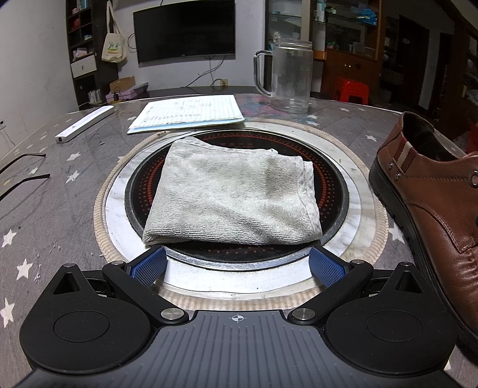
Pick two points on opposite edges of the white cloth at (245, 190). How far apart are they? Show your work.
True span: about 13.8 cm
Edges: (156, 190), (314, 191)
Span in pixels = sqrt((314 - 156)^2 + (191 - 190)^2) = 158 px
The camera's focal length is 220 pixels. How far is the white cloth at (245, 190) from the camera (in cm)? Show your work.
Distance = focal length * true span / span in pixels = 220 * 13.8 / 158 = 19.2 cm
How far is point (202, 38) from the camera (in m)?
1.742
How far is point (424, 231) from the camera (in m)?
0.122
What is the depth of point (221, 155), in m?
0.232
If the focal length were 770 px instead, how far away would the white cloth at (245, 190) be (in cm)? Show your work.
Distance = focal length * true span / span in pixels = 770 * 13.8 / 158 = 67.3 cm
